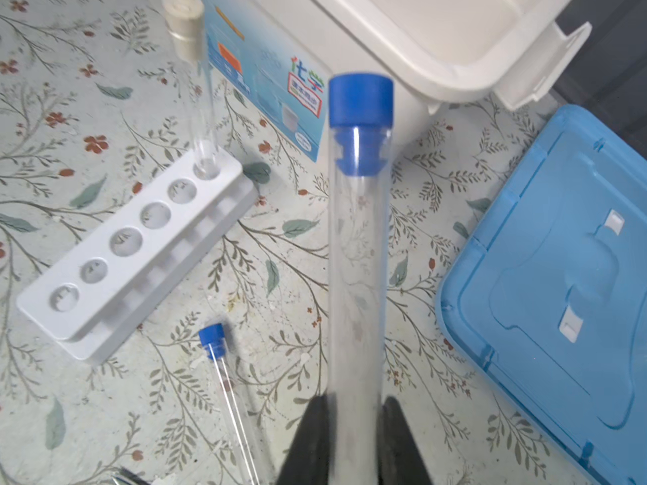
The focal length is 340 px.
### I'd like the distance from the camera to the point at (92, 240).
21.3 cm

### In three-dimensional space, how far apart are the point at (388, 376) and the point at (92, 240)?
21.8 cm

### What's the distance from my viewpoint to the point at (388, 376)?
26.5 cm

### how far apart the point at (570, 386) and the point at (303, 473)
31.3 cm

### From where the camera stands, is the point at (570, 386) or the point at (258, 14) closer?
the point at (258, 14)

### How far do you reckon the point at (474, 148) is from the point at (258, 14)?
25.4 cm

